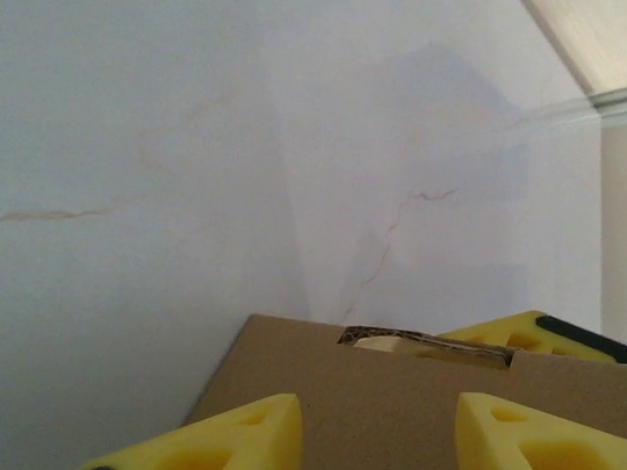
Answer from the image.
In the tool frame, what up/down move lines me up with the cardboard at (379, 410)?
2.2 centimeters down
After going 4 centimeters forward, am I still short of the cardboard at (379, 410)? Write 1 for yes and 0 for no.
0
